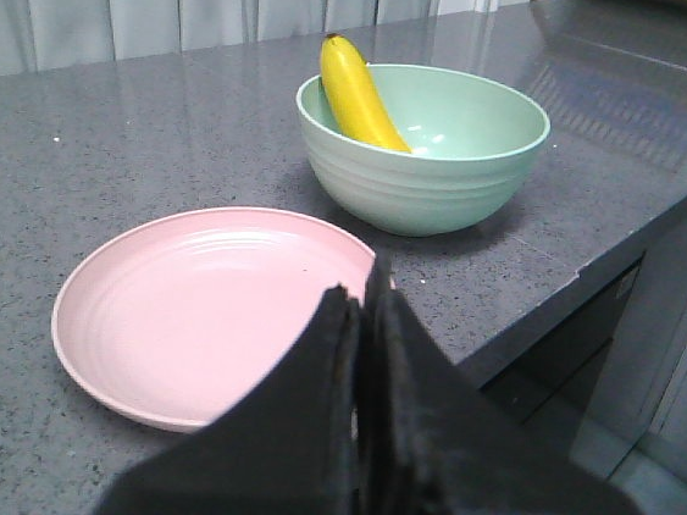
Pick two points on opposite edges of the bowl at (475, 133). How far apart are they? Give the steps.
Real span ≈ 16.3 cm
Edge pixels: (308, 150), (537, 150)
Apparent span = 537 - 308 = 229 px
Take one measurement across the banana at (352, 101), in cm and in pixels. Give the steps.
Real span ≈ 4.1 cm
Edge pixels: (333, 112), (376, 89)
Apparent span = √((376 - 333)² + (112 - 89)²) = 49 px
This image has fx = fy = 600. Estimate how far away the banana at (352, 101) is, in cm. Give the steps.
Distance from the camera = focal length × real span / apparent span = 600 × 4.1 / 49 = 50.2 cm
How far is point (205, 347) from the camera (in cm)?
35.1
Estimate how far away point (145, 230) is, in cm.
41.2
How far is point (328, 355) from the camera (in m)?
0.09
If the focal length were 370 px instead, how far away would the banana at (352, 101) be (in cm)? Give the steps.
Distance from the camera = focal length × real span / apparent span = 370 × 4.1 / 49 = 31.0 cm
